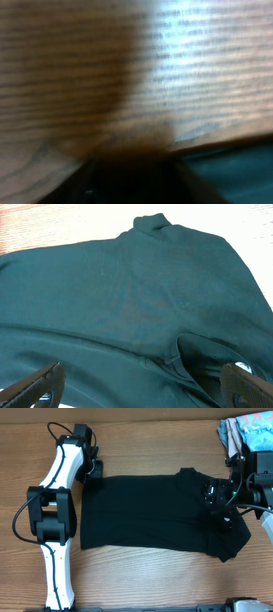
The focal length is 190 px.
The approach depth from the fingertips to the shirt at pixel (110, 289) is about 225 millimeters.
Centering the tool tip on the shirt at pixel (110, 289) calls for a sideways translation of 55 millimeters to the left.
